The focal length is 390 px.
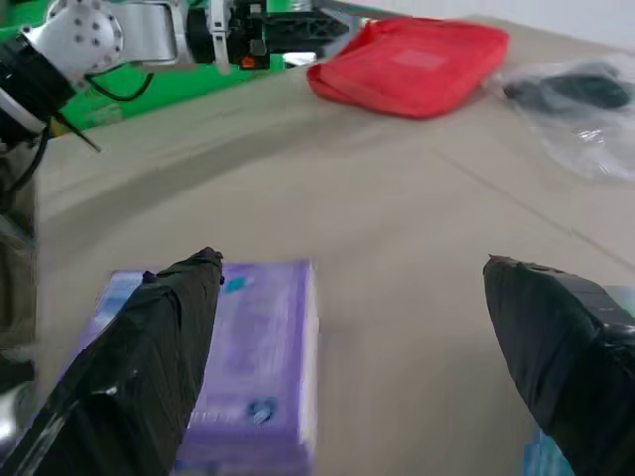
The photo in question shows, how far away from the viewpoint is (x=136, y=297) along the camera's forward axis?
0.07 m

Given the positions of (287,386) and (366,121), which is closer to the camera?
(287,386)

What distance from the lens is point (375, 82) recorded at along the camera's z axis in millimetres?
478

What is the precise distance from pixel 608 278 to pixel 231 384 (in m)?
0.25

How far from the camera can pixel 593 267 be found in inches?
10.38

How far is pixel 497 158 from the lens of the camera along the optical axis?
370 millimetres

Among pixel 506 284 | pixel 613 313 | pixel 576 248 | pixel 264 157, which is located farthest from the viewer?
pixel 264 157

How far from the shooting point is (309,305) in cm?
18.9

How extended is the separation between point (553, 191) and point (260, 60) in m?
0.28

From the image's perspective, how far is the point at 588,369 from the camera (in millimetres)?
62

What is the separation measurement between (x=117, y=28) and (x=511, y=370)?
0.36 metres

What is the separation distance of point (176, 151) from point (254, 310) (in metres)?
0.32

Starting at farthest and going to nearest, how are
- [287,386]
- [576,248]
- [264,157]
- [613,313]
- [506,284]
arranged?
1. [264,157]
2. [576,248]
3. [287,386]
4. [506,284]
5. [613,313]

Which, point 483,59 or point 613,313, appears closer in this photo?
point 613,313

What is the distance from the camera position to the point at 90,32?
300 millimetres

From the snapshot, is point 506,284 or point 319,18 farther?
point 319,18

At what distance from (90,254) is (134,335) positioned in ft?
1.04

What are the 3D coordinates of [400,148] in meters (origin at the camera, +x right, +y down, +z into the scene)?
(0.091, -0.092, 0.404)

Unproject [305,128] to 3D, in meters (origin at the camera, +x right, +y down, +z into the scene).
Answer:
(-0.009, -0.127, 0.456)

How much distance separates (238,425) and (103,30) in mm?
312

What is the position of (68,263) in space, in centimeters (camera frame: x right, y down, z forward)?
(-20.7, 2.2, 33.0)

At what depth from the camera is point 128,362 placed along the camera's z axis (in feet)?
0.19

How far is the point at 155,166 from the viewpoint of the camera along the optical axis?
0.43 metres
